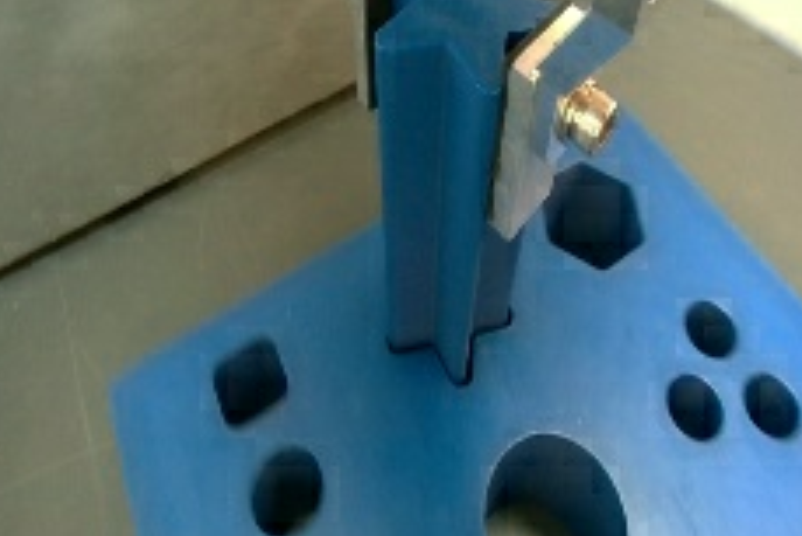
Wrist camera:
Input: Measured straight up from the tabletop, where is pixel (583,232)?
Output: 2.1cm
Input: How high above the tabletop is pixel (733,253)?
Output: 4.9cm
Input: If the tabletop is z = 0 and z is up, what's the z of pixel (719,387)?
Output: 4.9cm
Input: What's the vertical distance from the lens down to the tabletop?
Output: 21.7cm
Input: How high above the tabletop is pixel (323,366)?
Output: 4.9cm
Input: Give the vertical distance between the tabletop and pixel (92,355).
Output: 0.0cm
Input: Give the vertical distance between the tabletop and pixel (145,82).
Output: 3.5cm
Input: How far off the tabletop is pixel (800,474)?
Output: 4.8cm
